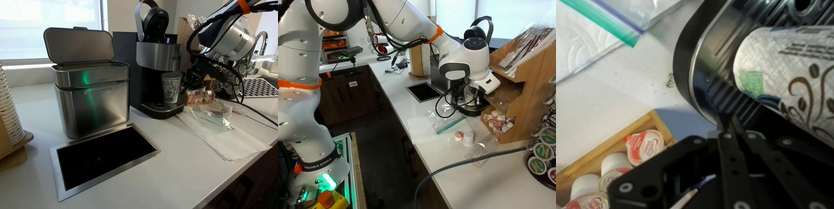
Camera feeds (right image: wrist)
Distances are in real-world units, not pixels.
Euclidean the point at 743,119–the point at 691,49:
9.7 cm.
farther from lens, the point at 622,93 or the point at 674,148:
The point at 622,93.
camera depth of the point at 755,134:
13.0 cm.
the point at 691,49 camera distance:
17.0 cm.
nearest to cam (the point at 743,119|the point at 793,142):
The point at 793,142.
depth at the point at 668,72:
20.3 cm.
